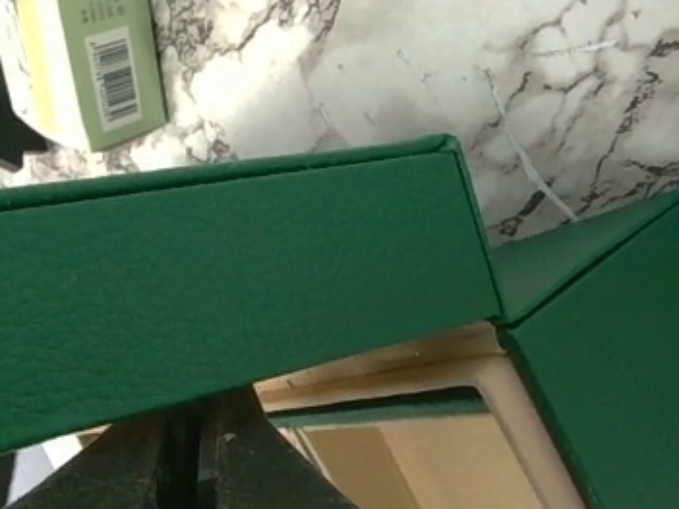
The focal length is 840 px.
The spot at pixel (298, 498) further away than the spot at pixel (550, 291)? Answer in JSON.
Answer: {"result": false}
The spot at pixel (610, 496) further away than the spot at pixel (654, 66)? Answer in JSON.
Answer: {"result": false}
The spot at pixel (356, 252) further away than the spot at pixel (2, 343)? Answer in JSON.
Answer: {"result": true}
